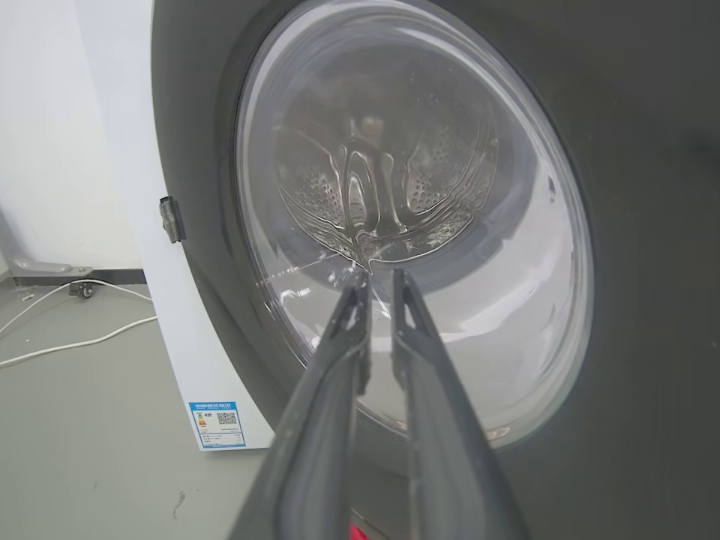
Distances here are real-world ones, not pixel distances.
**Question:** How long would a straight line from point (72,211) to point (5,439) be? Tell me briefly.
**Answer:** The distance is about 59.2 centimetres.

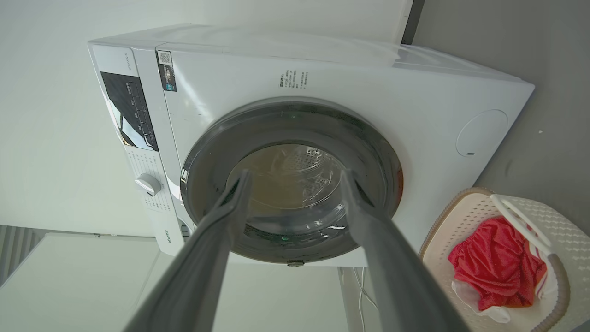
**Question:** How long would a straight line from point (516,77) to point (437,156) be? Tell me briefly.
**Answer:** The distance is about 22.1 centimetres.

